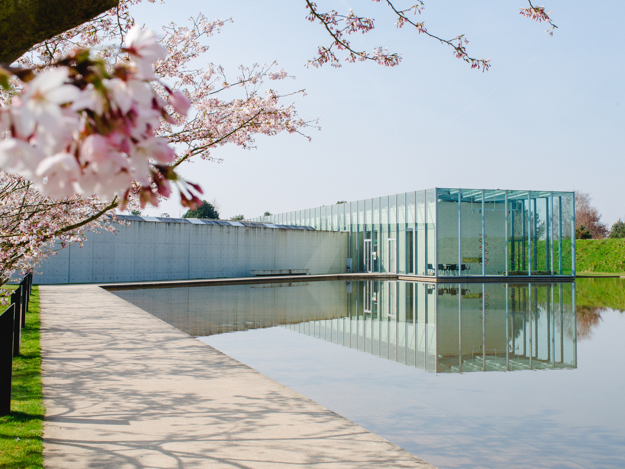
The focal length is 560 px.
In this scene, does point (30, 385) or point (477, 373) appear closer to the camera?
point (30, 385)

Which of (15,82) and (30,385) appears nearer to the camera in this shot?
(15,82)

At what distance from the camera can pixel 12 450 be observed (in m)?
3.96

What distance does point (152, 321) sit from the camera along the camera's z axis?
36.1ft

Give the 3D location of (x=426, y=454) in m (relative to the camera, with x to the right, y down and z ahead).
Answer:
(0.88, 1.68, 4.17)

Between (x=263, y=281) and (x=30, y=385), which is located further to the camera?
(x=263, y=281)

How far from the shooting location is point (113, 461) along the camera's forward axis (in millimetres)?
3746

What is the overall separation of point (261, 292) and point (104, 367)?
13.5m

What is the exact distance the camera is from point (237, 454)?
3860 millimetres

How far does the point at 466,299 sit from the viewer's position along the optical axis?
17279mm

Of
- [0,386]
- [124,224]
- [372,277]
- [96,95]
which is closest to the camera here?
[96,95]

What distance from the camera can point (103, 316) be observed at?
11713 millimetres

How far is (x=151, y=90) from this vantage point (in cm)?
107

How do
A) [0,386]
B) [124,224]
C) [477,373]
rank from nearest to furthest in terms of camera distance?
[0,386] < [477,373] < [124,224]

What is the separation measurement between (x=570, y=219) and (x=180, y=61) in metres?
25.1

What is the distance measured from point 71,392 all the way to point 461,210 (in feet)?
80.6

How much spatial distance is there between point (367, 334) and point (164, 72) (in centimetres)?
564

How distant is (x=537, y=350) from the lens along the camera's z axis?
27.8 ft

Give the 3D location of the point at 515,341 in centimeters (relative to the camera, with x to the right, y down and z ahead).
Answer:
(347, 183, 929)

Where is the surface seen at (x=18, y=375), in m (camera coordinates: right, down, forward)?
(-3.26, 1.58, 6.36)

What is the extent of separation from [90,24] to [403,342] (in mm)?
6482

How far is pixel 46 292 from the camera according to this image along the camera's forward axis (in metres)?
18.5

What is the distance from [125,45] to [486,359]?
7586mm
